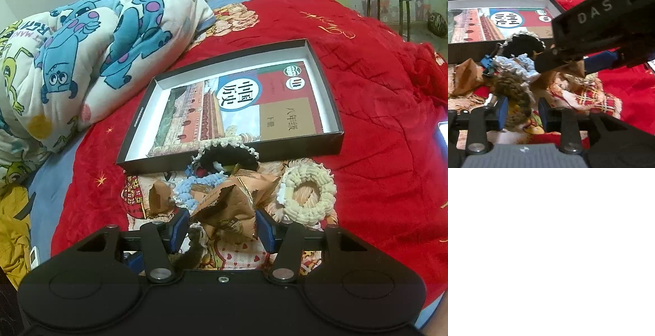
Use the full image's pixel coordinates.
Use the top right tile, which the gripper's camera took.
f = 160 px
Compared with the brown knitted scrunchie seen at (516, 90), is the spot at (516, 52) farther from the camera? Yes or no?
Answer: yes
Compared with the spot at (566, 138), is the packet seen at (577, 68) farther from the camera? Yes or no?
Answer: yes
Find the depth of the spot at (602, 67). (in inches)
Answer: approx. 6.9 inches
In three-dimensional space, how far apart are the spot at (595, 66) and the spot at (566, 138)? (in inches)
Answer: approx. 4.9 inches
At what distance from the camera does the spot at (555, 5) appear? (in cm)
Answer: approx. 40.1 centimeters
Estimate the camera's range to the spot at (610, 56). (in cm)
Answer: approx. 16.5 centimeters
